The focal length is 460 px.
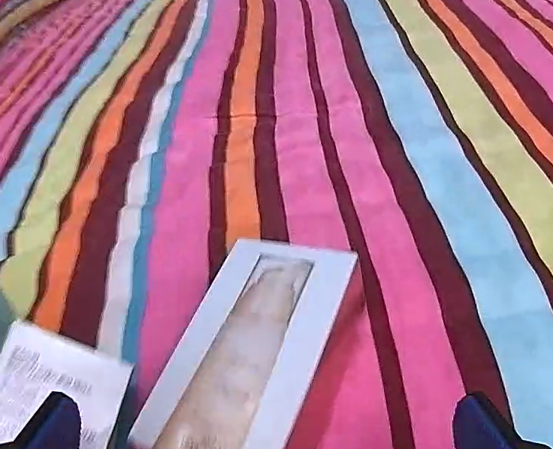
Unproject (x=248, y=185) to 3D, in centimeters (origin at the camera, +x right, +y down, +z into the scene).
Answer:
(-1.5, -2.1, 23.9)

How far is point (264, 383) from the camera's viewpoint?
0.13m

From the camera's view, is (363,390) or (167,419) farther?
(363,390)

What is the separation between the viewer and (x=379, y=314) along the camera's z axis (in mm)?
170

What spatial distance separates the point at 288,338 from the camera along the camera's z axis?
135mm

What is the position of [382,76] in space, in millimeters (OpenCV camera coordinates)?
(71, -101, 296)

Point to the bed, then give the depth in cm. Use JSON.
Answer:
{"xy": [485, 149], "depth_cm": 22.7}

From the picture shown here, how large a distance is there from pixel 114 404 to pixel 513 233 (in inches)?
6.87

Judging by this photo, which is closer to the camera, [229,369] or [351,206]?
[229,369]

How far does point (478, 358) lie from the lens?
148 mm

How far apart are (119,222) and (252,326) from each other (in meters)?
0.13

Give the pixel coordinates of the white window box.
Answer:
[246,375]

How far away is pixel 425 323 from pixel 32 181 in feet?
0.88

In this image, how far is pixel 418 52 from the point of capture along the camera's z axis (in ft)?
1.03

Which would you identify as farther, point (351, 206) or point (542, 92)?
point (542, 92)

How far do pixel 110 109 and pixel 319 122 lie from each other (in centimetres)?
17.1

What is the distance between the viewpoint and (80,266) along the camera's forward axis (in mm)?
220

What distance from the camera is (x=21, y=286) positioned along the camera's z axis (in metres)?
0.22

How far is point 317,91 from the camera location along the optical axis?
0.29 metres
